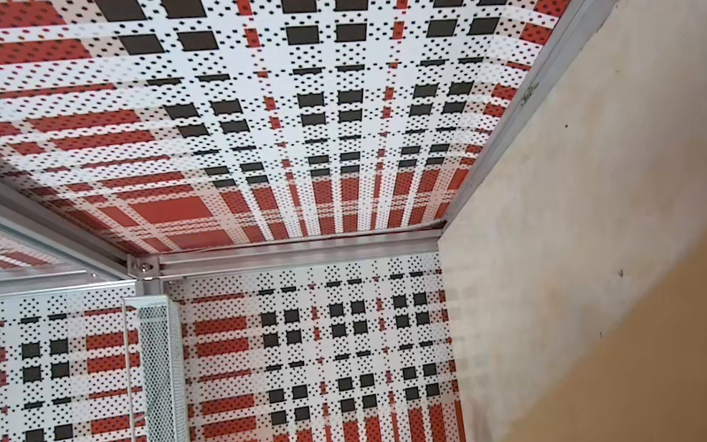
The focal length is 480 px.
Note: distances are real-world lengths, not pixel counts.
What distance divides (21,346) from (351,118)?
0.585 meters

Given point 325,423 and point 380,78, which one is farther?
point 325,423

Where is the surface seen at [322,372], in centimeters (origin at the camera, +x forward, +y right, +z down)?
(75.1, -4.4, 22.2)

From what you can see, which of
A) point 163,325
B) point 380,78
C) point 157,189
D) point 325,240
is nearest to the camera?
point 380,78

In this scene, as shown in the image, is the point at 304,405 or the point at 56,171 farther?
the point at 304,405

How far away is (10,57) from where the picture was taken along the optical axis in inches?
14.50

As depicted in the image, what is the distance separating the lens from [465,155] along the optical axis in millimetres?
579

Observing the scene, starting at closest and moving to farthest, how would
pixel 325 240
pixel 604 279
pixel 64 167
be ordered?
pixel 604 279
pixel 64 167
pixel 325 240

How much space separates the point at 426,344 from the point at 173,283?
391mm

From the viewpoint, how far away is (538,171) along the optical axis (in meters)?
0.359

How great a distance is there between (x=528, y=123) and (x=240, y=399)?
573 millimetres

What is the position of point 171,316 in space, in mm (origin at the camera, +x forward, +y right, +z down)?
(706, -237, 126)

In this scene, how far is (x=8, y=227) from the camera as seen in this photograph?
1.707 ft

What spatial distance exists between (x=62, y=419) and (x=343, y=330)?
15.47 inches

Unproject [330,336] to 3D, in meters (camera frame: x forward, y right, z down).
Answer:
(0.767, -0.030, 0.172)

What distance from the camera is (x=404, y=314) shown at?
0.778 m

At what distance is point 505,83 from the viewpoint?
0.449 m

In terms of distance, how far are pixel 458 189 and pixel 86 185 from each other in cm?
41.6

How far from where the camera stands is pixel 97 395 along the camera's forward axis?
0.740 metres

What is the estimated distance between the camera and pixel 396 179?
2.047 feet

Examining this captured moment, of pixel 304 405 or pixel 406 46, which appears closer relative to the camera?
pixel 406 46

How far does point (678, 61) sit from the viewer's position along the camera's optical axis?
0.674 feet

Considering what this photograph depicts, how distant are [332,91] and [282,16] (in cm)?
9.2
